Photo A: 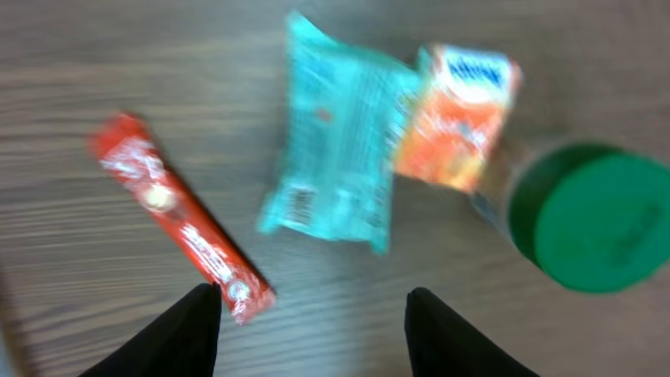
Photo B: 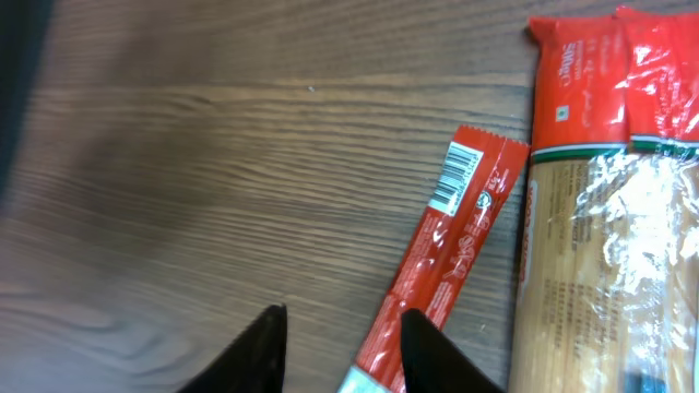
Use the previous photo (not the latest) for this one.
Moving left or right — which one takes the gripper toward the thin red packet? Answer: left
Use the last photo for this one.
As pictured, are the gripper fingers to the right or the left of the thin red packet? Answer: left
